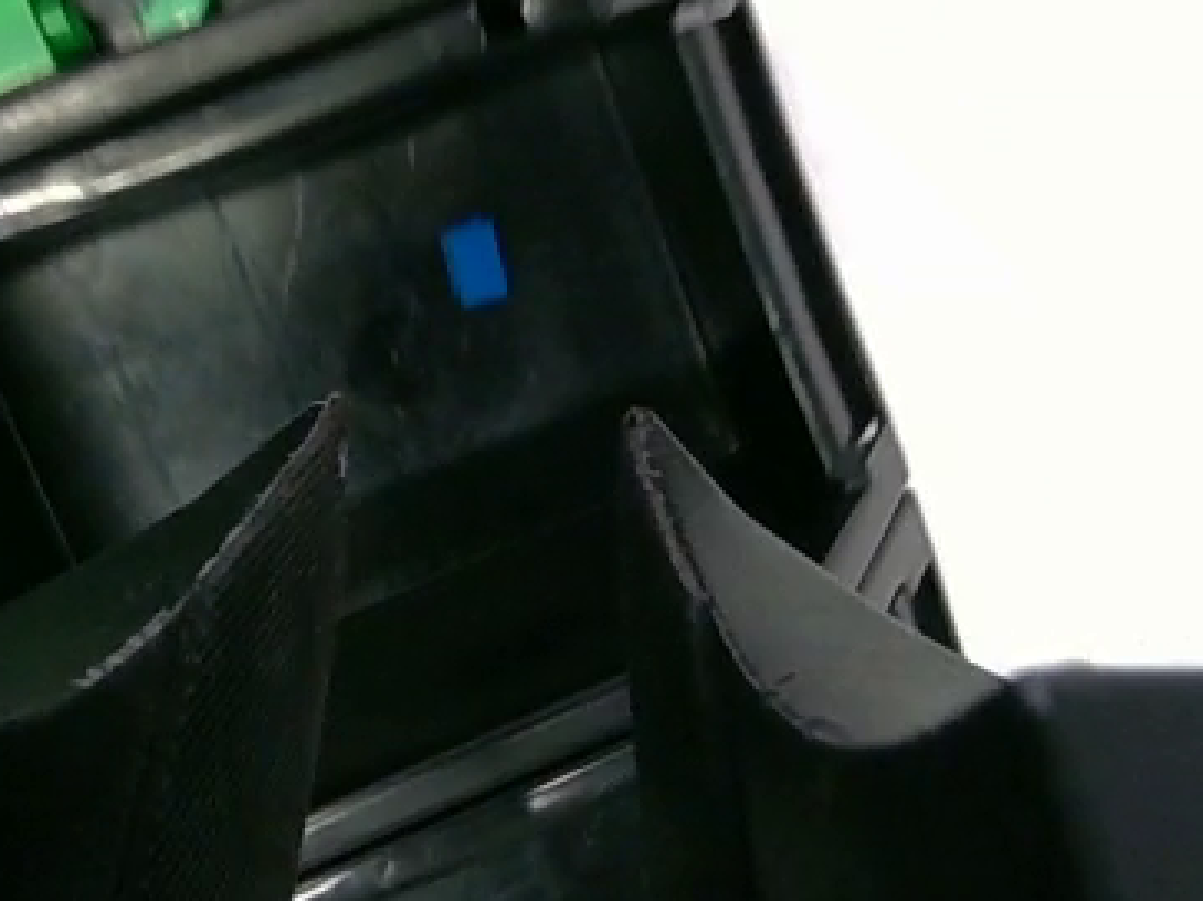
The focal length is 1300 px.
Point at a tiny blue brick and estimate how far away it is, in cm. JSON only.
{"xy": [472, 240], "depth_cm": 27.1}
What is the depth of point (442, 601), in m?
0.274
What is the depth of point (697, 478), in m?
0.117
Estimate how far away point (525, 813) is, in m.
0.212
